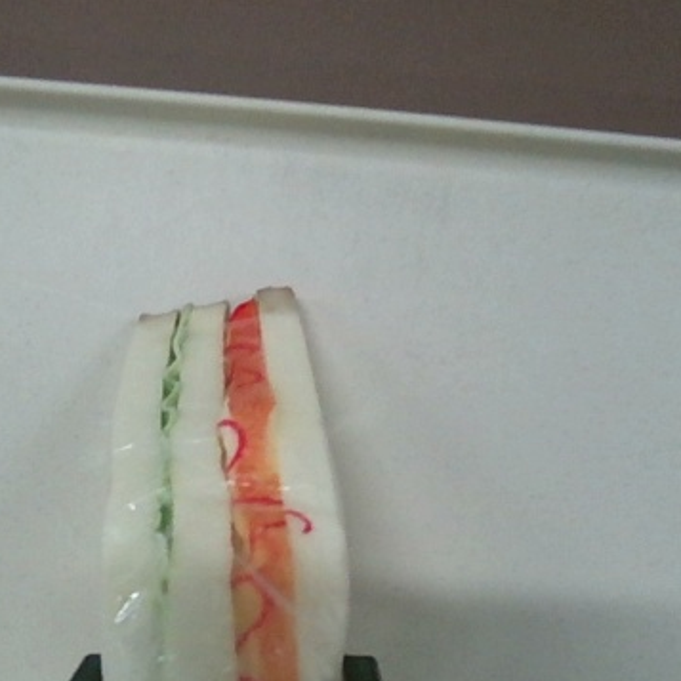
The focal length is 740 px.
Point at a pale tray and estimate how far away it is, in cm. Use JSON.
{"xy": [626, 367], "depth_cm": 22.2}
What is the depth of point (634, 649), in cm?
22.2
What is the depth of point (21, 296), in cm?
22.0
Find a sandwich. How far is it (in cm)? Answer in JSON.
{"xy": [226, 575], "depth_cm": 14.4}
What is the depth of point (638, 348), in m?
0.222
